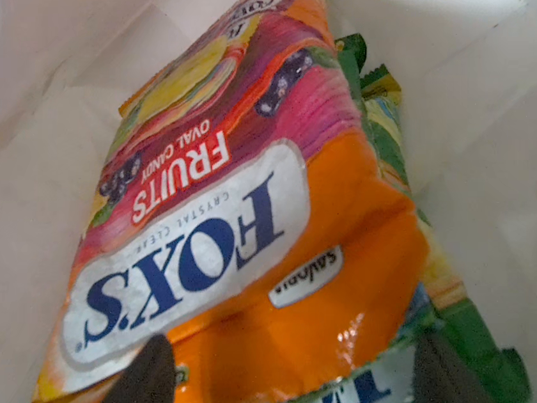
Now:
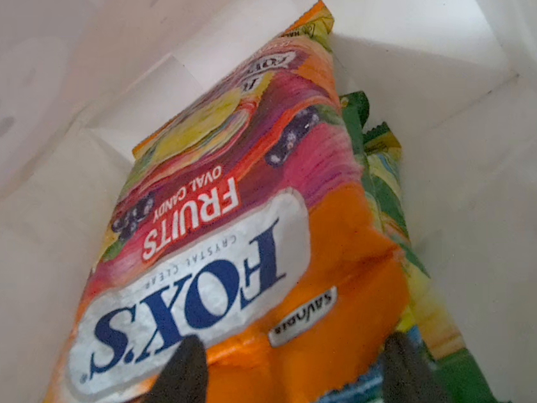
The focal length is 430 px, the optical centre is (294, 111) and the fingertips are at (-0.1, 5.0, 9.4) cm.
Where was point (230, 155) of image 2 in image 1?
[218, 107]
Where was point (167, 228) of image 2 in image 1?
[155, 188]
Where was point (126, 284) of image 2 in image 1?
[118, 249]
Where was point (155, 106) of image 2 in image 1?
[139, 60]
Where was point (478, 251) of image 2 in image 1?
[482, 194]
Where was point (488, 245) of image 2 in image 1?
[492, 187]
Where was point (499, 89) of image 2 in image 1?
[506, 22]
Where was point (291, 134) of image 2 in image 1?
[282, 80]
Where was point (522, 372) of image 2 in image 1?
[526, 319]
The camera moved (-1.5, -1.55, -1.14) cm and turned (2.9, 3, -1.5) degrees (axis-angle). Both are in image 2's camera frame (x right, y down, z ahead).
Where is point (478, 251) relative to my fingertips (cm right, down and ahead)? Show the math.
In image 1: (482, 194)
Lens distortion: small, but non-square pixels can throw off triangulation
Depth ≈ 19.8 cm
Right of the camera ≈ 8.5 cm
Down from the camera ≈ 6.0 cm
Offset = (right, down, depth) - fingertips = (8.5, 6.0, 19.8) - (-0.1, 5.0, 9.4) = (8.6, 1.0, 10.4) cm
Between the fingers? no
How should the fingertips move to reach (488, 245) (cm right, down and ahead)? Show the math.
In image 1: (492, 187)
Lens distortion: small, but non-square pixels can throw off triangulation
Depth ≈ 19.7 cm
Right of the camera ≈ 8.9 cm
Down from the camera ≈ 5.8 cm
Offset = (right, down, depth) - fingertips = (8.9, 5.8, 19.7) - (-0.1, 5.0, 9.4) = (9.0, 0.8, 10.3) cm
Between the fingers? no
